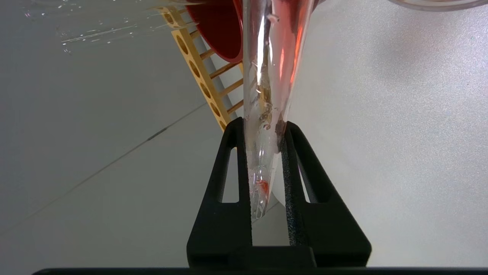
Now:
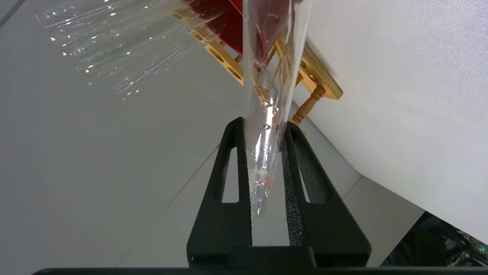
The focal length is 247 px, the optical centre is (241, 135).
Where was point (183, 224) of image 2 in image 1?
[83, 214]
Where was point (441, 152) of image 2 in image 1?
[351, 194]
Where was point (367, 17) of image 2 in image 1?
[331, 60]
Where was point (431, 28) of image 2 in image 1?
[376, 87]
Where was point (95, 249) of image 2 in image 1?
out of view
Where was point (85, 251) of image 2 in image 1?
out of view
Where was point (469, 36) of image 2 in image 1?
[401, 103]
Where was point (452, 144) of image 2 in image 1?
[362, 189]
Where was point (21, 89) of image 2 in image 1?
out of view
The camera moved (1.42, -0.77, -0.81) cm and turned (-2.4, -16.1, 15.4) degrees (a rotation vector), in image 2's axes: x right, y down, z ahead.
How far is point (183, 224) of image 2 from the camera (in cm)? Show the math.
Match in image 1: (83, 214)
Lens distortion: small
With the camera's turn undone = (83, 214) rotated by (2.4, 16.1, -15.4) degrees = (189, 220)
Disparity in x = 189 − 183 = 6 px, too small to triangulate
Estimated depth ≈ 59.6 cm
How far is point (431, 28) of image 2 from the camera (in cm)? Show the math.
Match in image 1: (376, 87)
Lens distortion: small
With the camera's turn undone = (376, 87) rotated by (2.4, 16.1, -15.4) degrees = (462, 11)
Disparity in x = 462 − 431 = 31 px
Pixels from centre = 462 − 241 = 221 px
Depth = (focal length × move right − pixels from centre × move ahead) / disparity = (247 × 1.42 − 221 × (-0.81)) / 31 = (350.74 − (-179.01)) / 31 = 529.75 / 31 = 17.1 cm
